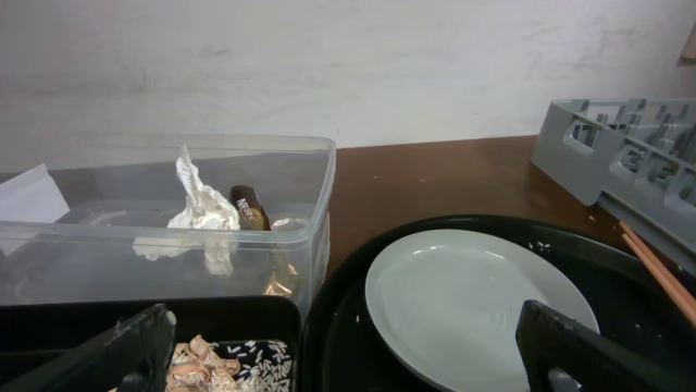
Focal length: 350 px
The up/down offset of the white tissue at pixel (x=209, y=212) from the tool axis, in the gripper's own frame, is 10 cm down.
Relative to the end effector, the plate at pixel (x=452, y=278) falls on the right.
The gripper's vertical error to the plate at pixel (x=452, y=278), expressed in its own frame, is 15 cm down.
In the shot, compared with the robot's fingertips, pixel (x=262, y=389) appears lower.
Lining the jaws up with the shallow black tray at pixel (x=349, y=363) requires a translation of 0 cm to the right and 16 cm down.
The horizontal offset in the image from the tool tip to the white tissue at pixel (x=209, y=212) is 14 cm to the left.
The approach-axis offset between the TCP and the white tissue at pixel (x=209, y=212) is 24 cm.
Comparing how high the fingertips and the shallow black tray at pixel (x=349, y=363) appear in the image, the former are higher.
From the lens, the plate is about 34 cm away.
